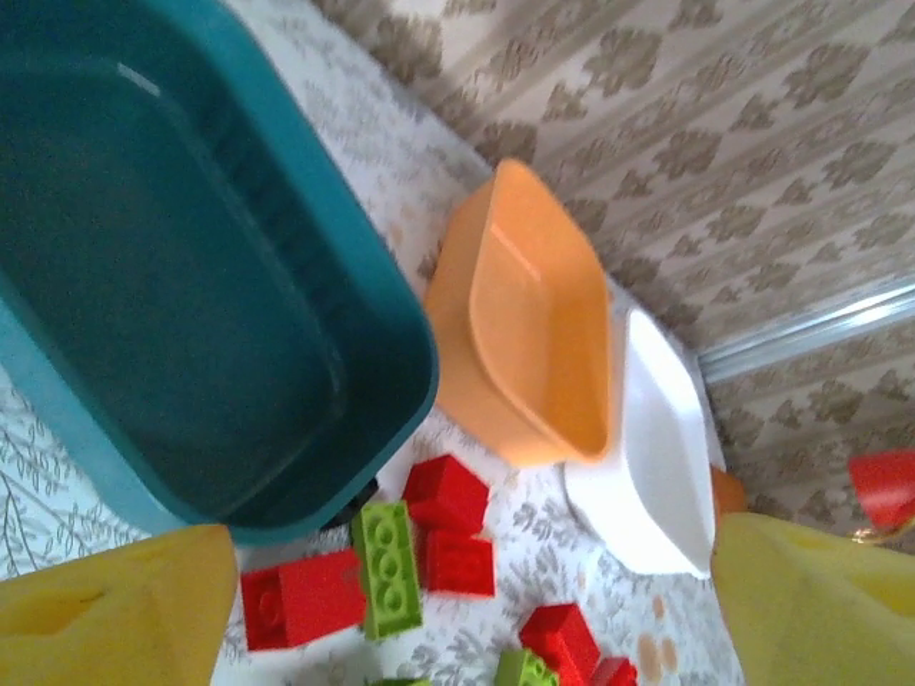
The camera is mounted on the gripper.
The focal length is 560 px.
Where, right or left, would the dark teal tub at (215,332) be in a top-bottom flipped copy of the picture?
left
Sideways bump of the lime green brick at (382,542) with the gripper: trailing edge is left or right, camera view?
right
